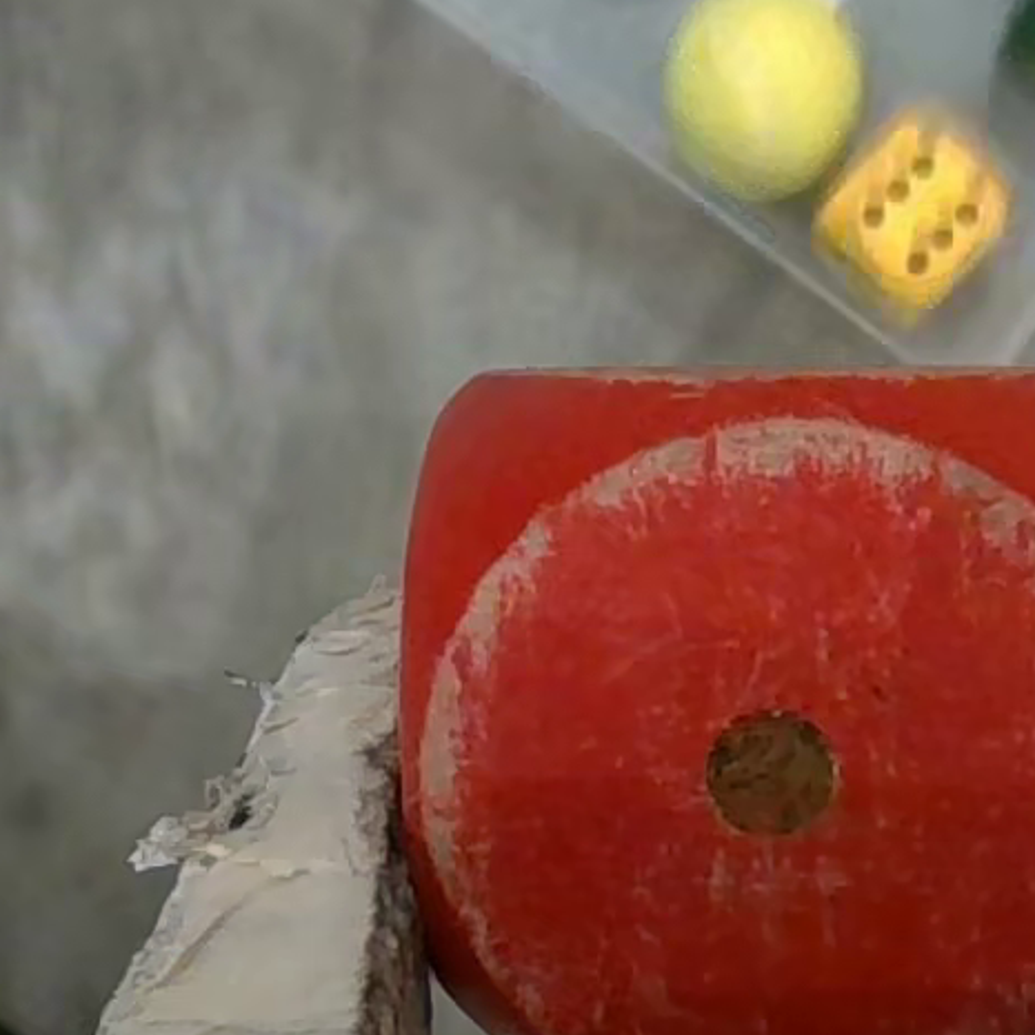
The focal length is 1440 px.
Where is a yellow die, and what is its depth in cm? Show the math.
Location: (913, 214)
Edge pixels: (857, 278), (974, 145)
Span in the image = √((974 − 857)² + (278 − 145)²) = 177 px
Physical span ≈ 5.7 cm
Distance = focal length × physical span / span in the image = 1440 × 5.7 / 177 = 46.4 cm
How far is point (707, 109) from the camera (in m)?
0.461
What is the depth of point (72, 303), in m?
0.528
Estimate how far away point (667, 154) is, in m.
0.513
